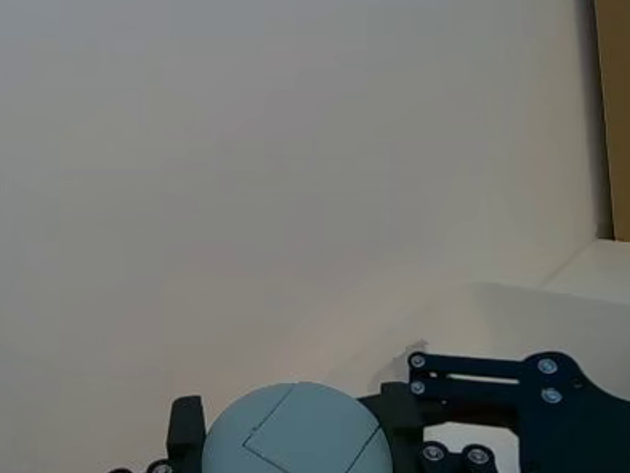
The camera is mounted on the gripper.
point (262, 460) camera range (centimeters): 16.7
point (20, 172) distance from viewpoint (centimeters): 35.1
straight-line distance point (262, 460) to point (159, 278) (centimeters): 27.0
